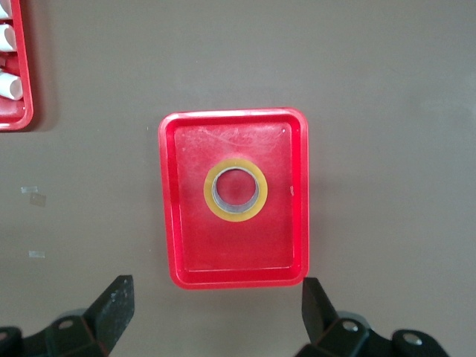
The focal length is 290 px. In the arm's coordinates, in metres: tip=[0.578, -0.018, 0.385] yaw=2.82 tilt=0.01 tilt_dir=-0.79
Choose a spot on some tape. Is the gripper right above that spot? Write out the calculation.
Tape: pixel (212, 195)
Where the gripper would land: (234, 188)
Offset right in the image ≈ -0.039 m
Offset up in the image ≈ -0.007 m
Image right, in the arm's axes = (cos(yaw), sin(yaw)) = (cos(2.82), sin(2.82)) = (-0.949, 0.316)
Image up, in the arm's axes = (-sin(yaw), cos(yaw)) = (-0.316, -0.949)
Move = offset right * image right + offset up * image up = -0.039 * (-0.949, 0.316) + (-0.007) * (-0.316, -0.949) = (0.039, -0.006) m
Target = tip + move = (0.578, -0.018) + (0.039, -0.006) = (0.617, -0.024) m
Distance to move = sqrt(0.039^2 + (-0.006)^2) = 0.039 m
Lined up (within 0.02 m)? 0.039 >= 0.02, so no
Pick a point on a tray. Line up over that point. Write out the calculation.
Tray: pixel (186, 245)
Where the gripper would land: (234, 188)
Offset right in the image ≈ -0.098 m
Offset up in the image ≈ -0.114 m
Image right, in the arm's axes = (cos(yaw), sin(yaw)) = (cos(2.82), sin(2.82)) = (-0.949, 0.316)
Image up, in the arm's axes = (-sin(yaw), cos(yaw)) = (-0.316, -0.949)
Move = offset right * image right + offset up * image up = -0.098 * (-0.949, 0.316) + (-0.114) * (-0.316, -0.949) = (0.129, 0.077) m
Target = tip + move = (0.578, -0.018) + (0.129, 0.077) = (0.707, 0.059) m
Distance to move = sqrt(0.129^2 + 0.077^2) = 0.150 m
Lined up before moving (within 0.02 m)? 0.150 >= 0.02, so no
